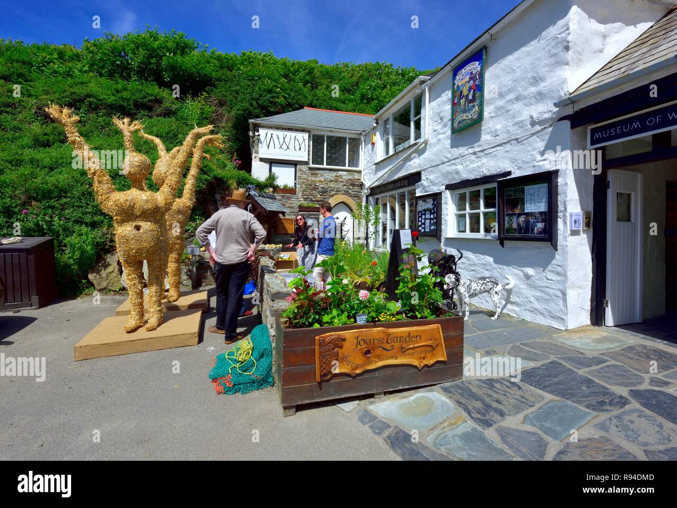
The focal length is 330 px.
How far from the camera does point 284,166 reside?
51.7ft

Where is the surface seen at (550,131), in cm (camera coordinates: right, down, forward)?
(337, -194, 526)

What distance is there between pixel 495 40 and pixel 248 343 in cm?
727

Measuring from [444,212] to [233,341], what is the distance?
19.3 feet

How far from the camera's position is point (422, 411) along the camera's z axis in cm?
295

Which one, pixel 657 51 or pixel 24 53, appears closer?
pixel 657 51

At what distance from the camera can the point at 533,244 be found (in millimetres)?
5601

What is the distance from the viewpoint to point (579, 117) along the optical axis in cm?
479

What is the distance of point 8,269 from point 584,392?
9.56m

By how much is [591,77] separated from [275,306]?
5.67 m

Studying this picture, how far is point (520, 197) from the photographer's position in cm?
579

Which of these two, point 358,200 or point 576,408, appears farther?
point 358,200

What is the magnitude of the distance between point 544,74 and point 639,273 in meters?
3.61

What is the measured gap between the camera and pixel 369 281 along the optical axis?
226 inches

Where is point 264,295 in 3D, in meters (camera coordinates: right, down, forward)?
(-1.09, 0.62, 4.83)

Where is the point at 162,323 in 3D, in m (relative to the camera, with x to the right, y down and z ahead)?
(-2.66, 1.04, 4.91)

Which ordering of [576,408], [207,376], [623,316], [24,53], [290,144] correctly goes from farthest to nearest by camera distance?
[24,53] > [290,144] > [623,316] > [207,376] > [576,408]

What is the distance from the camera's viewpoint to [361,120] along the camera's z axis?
17935mm

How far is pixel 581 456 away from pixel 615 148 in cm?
476
